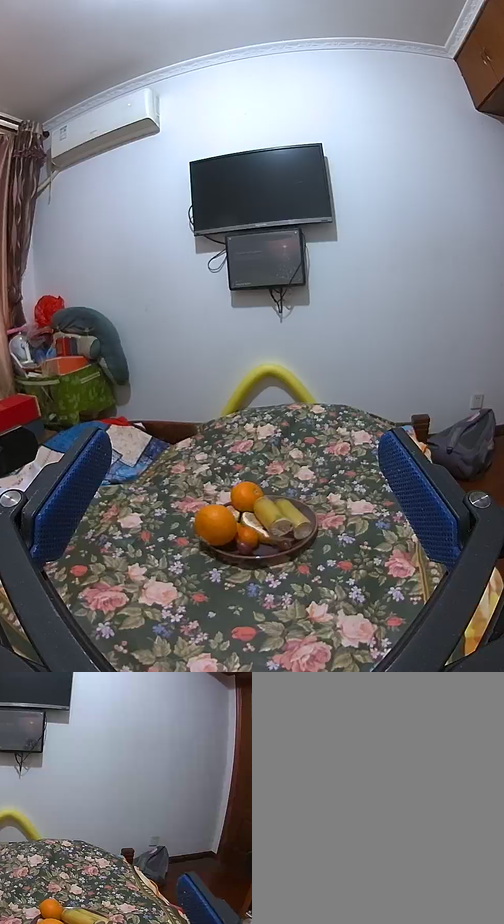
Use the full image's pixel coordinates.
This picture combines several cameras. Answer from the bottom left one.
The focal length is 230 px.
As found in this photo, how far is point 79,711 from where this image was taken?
159.6 centimetres

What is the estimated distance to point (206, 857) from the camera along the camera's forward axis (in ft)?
8.24

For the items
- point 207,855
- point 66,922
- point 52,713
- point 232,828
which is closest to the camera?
point 66,922

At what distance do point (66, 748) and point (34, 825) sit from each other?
0.61m

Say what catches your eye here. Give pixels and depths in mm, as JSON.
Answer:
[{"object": "TV", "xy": [20, 678], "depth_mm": 1302}, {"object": "smaller screen", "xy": [15, 730], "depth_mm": 1355}]

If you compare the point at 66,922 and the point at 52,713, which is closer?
the point at 66,922

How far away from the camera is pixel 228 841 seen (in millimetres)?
2330

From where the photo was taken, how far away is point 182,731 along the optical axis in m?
2.04

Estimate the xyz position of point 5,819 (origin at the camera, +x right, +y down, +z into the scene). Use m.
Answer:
(-0.838, 0.153, 1.485)

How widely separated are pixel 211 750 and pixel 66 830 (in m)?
1.59

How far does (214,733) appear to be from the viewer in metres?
2.21

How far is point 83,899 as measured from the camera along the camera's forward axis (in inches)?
24.95

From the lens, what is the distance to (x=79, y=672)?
1539 mm

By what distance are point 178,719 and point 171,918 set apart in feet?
5.84

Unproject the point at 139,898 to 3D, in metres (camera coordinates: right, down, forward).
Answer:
(0.050, 0.308, 0.676)

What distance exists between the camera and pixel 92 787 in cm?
175.6

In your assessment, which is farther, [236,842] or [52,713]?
[236,842]

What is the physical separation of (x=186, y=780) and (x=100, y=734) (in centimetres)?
93.6
